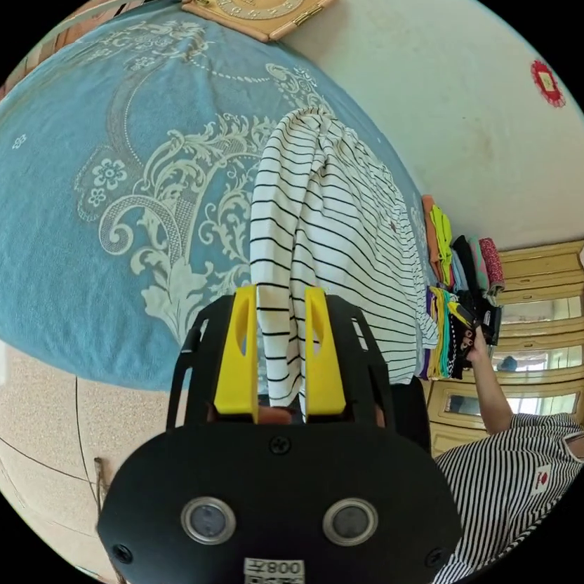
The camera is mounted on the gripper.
Determine the additional camera distance of the spot at x=452, y=283 over the spot at x=168, y=281. Answer in cm. Leave out the unit. 99.1
Depth estimate for the spot at x=124, y=252, please. Answer in cm. Leave out the unit. 14.8
closer to camera: the spot at x=224, y=240 or the spot at x=123, y=238? spot at x=123, y=238
